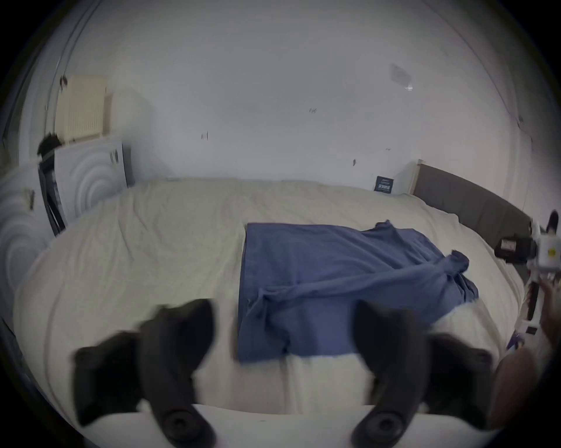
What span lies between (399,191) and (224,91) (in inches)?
58.17

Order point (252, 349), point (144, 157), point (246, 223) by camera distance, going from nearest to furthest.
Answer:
point (252, 349), point (246, 223), point (144, 157)

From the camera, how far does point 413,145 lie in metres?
0.958

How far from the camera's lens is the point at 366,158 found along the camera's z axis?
1.009 metres

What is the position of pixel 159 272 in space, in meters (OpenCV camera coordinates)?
(-0.232, 0.092, 0.255)

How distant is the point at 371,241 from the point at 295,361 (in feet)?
1.210

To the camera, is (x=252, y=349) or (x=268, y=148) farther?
(x=268, y=148)

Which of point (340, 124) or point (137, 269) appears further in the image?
point (340, 124)

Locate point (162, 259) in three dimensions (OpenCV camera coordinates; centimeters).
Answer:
(-24.6, 7.3, 28.5)

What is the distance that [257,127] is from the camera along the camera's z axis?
87.7 cm

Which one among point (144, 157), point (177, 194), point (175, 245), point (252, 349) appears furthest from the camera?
point (144, 157)

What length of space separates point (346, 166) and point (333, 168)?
9.6cm

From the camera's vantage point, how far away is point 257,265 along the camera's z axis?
307 millimetres

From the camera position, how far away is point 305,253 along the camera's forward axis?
0.360 meters

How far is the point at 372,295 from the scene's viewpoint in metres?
0.260

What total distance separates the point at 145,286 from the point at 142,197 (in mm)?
541

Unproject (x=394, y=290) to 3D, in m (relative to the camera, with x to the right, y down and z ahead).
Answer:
(0.225, 0.132, 0.265)

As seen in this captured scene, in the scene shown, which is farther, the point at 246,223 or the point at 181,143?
the point at 181,143

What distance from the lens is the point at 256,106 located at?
81.4 centimetres

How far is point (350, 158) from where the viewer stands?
3.294 ft

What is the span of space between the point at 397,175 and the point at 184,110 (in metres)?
1.592

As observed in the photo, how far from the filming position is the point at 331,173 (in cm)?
104.5

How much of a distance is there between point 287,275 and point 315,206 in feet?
1.287
